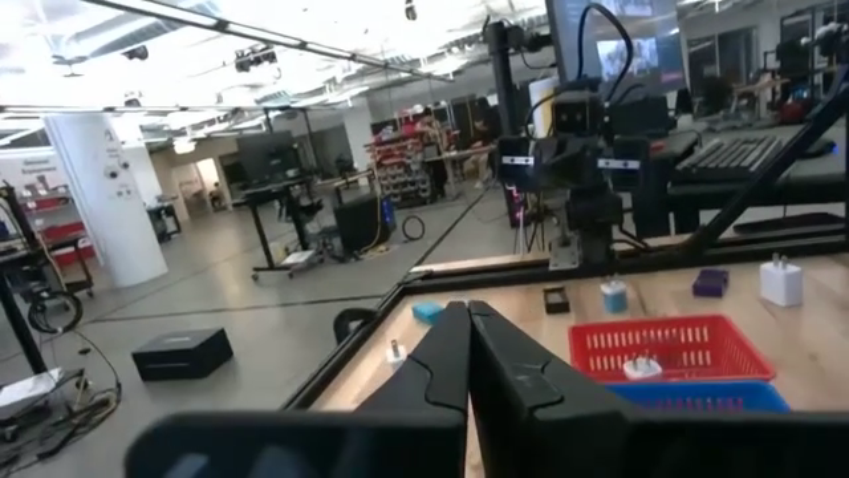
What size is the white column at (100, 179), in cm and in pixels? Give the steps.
Actual size ≈ 190.3 cm
Edges: (74, 113), (141, 282)
Size in pixels = sqrt((141 - 74)^2 + (282 - 113)^2) = 182 px
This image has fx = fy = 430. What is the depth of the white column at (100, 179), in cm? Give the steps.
Depth = focal length * actual size / size in pixels = 430 * 190.3 / 182 = 449.6 cm
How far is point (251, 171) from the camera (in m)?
3.749
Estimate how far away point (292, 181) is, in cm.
392.1
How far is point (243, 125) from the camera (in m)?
5.237
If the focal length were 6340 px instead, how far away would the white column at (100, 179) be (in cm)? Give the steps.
Depth = focal length * actual size / size in pixels = 6340 * 190.3 / 182 = 6629.1 cm
